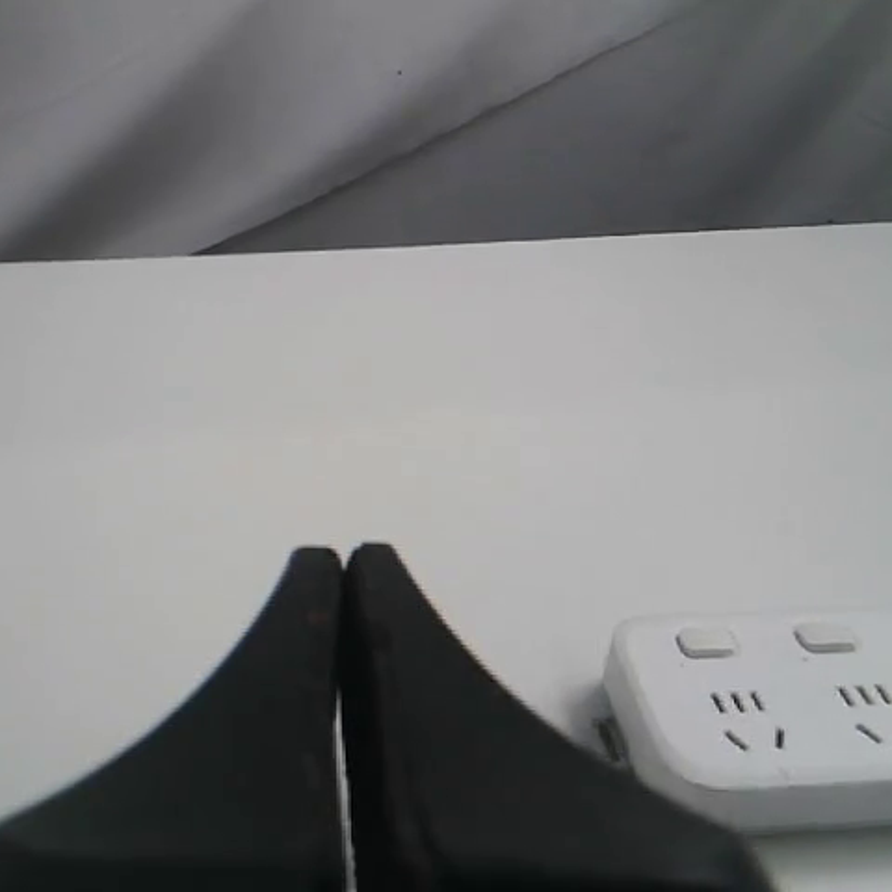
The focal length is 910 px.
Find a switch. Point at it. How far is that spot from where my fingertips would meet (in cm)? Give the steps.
Where the fingertips would meet: at (351, 648), depth ~ 12.0 cm
Switch: at (818, 636), depth ~ 32.1 cm
Forward = object depth - fingertip depth = 32.1 - 12.0 = 20.1 cm
Right of the fingertips ~ 16.5 cm
Down from the fingertips ~ 4.9 cm
Total distance = sqrt(forward**2 + right**2 + down**2) = sqrt(20.1**2 + 16.5**2 + 4.9**2) = 26.5 cm
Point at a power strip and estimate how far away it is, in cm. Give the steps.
Location: (794, 720)
Edge pixels: (769, 615), (774, 829)
Span in the image = sqrt((774 - 769)**2 + (829 - 615)**2) = 214 px
Physical span ~ 7.5 cm
Depth = focal length * physical span / span in the image = 910 * 7.5 / 214 = 31.9 cm
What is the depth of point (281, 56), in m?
0.85
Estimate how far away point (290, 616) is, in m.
0.09
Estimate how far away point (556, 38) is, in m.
0.89
